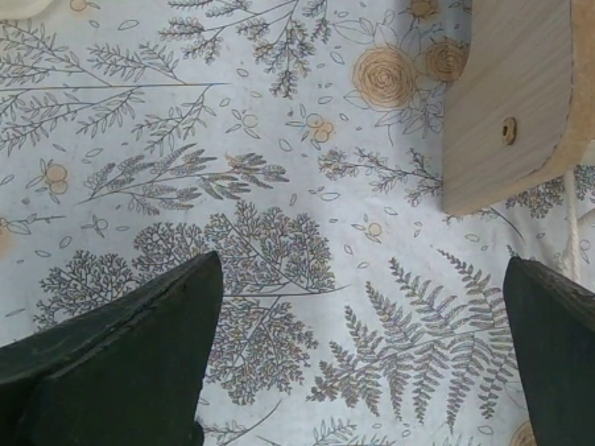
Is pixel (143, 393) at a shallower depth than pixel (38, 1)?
yes
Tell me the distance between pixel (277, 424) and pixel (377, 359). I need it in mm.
63 millimeters
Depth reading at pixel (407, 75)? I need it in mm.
337 millimeters
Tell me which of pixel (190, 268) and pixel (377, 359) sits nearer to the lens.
pixel (190, 268)
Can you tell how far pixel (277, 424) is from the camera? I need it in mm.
308 millimeters
